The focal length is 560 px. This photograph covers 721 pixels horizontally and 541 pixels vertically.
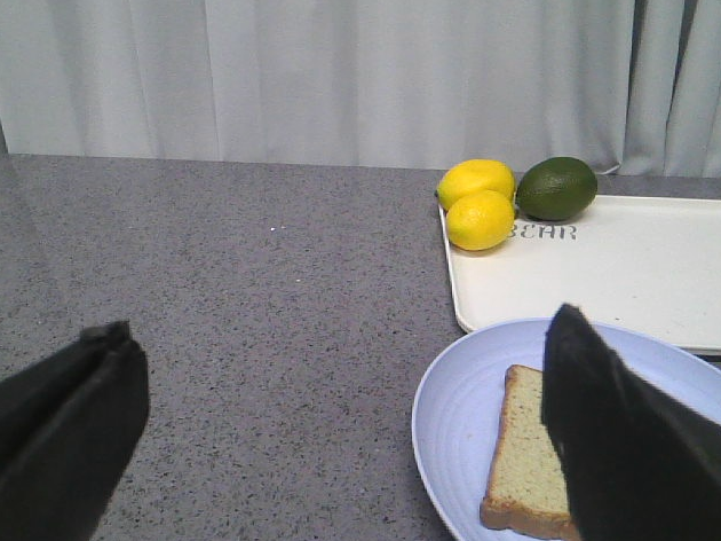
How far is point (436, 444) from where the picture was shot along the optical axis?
1.134 feet

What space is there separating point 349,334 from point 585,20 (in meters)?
0.470

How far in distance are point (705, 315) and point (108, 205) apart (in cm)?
61.0

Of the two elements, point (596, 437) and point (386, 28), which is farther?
point (386, 28)

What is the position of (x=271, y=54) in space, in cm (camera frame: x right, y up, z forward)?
(-10.7, 26.1, 67.0)

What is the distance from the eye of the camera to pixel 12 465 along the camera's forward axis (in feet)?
0.219

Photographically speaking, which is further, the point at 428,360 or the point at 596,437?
the point at 428,360

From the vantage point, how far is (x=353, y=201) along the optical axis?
2.165 feet

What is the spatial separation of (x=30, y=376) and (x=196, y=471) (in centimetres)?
29.3

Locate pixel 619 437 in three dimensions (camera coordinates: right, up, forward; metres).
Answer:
(0.036, -0.023, 0.081)

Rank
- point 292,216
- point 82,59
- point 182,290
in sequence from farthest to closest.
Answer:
point 82,59, point 292,216, point 182,290

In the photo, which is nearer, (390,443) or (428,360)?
(390,443)

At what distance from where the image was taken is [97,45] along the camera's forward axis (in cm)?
67.6

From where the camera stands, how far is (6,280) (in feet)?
1.677

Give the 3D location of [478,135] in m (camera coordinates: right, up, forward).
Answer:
(0.155, 0.176, 0.727)

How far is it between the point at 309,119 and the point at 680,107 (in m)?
0.459

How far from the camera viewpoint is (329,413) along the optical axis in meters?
0.383

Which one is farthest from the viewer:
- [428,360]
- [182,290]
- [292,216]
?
[292,216]

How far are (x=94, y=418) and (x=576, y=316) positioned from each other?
3.05 inches

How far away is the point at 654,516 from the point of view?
2.95 inches

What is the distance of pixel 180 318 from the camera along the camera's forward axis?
0.468m

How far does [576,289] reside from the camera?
1.663ft

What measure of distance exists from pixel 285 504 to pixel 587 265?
36.5 centimetres
